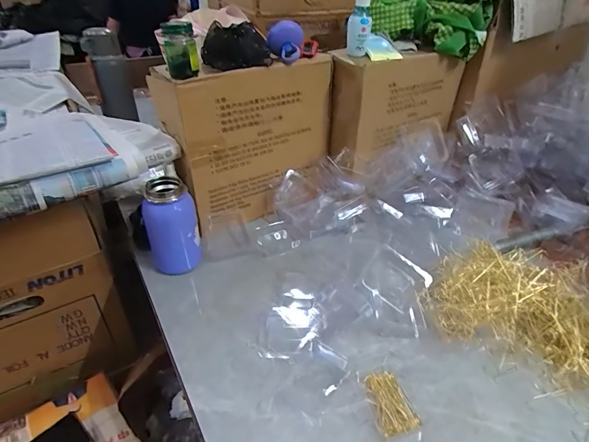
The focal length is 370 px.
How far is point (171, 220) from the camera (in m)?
0.53
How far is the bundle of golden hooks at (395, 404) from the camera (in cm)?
40.9
